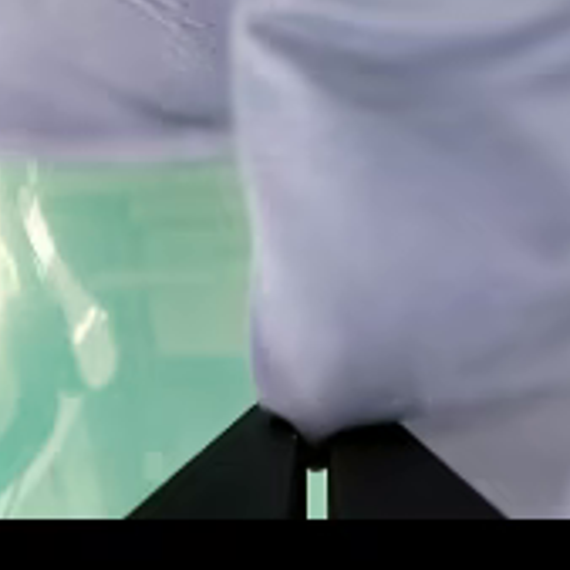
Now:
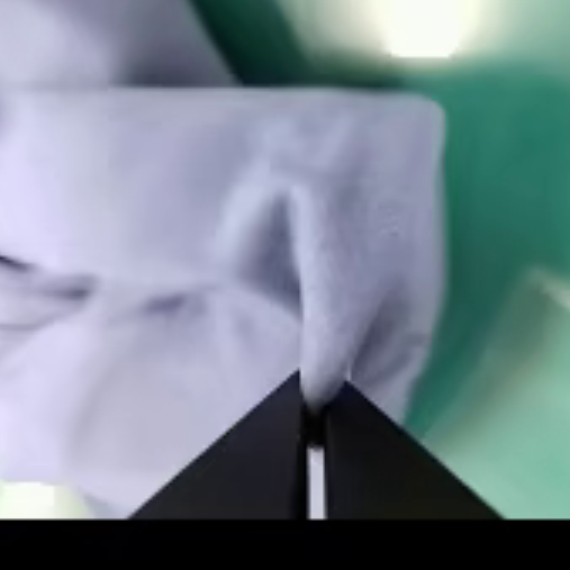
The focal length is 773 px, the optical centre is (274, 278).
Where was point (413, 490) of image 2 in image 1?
on the gripper
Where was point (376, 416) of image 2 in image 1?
on the gripper
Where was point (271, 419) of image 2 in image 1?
on the gripper
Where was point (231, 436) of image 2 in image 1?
on the gripper
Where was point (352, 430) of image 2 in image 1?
on the gripper
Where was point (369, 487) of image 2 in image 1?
on the gripper
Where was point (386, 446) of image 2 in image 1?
on the gripper
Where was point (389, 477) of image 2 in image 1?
on the gripper
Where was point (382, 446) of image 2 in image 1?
on the gripper
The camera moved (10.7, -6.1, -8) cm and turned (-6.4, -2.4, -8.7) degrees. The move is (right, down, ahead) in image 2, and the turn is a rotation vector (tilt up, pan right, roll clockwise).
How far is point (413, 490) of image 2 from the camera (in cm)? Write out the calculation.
Same point in image 1: it moves with the camera, so can't triangulate
Estimated depth ≈ 10.9 cm
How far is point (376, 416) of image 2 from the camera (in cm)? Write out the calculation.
Same point in image 1: it moves with the camera, so can't triangulate
Estimated depth ≈ 13.8 cm
